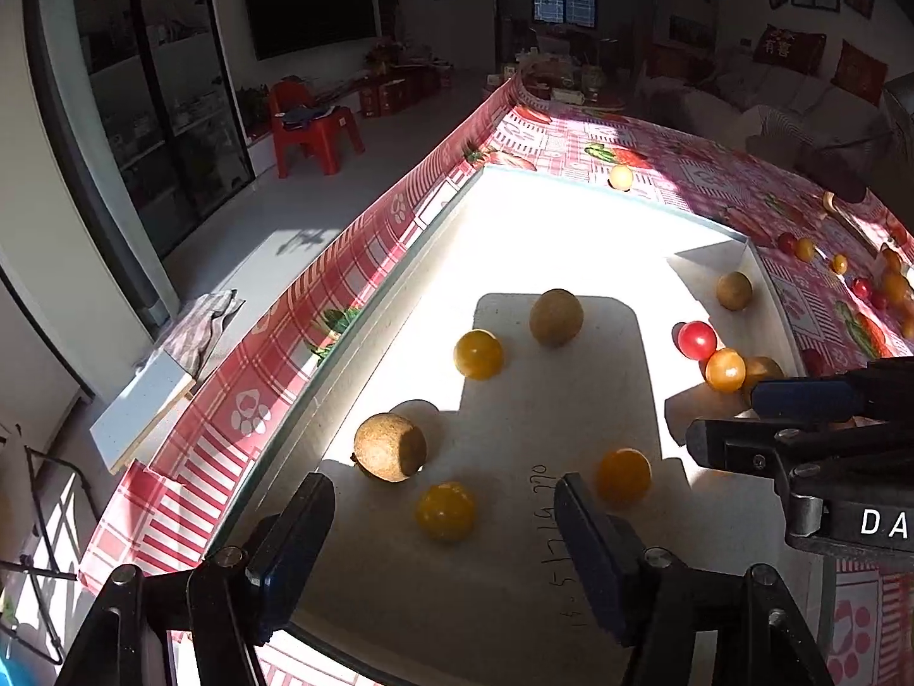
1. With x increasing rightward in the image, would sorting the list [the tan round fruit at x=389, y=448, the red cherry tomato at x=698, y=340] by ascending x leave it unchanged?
yes
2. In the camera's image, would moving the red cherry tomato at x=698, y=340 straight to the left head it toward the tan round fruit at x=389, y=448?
yes
